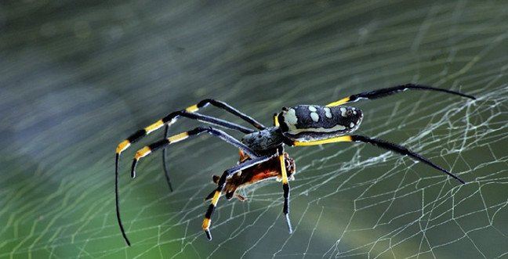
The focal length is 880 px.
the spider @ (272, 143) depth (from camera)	23.0 cm
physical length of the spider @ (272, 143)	9.5 cm
